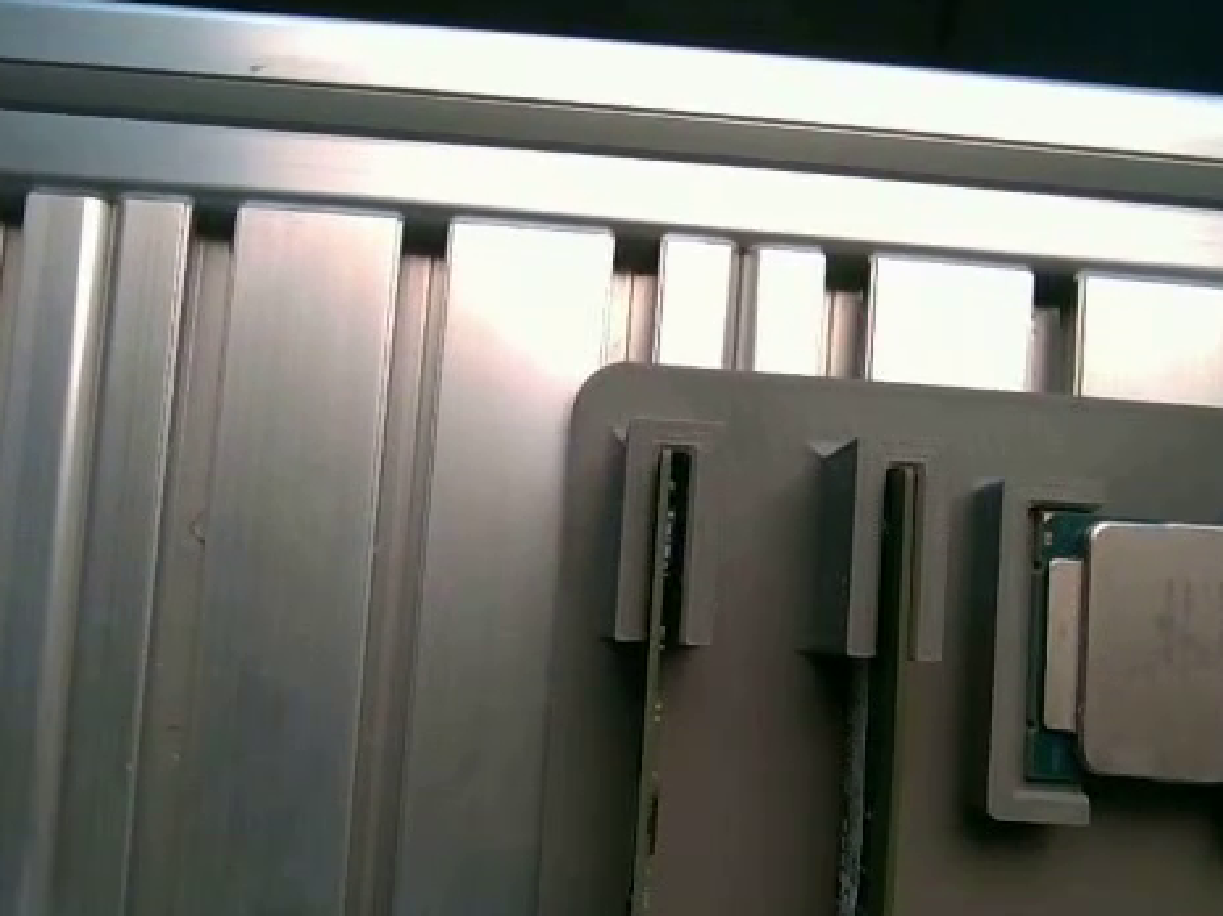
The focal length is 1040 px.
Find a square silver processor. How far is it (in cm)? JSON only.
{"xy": [1195, 654], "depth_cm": 17.0}
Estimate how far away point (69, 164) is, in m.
0.19
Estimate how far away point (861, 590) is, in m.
0.16
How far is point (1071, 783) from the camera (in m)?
0.17
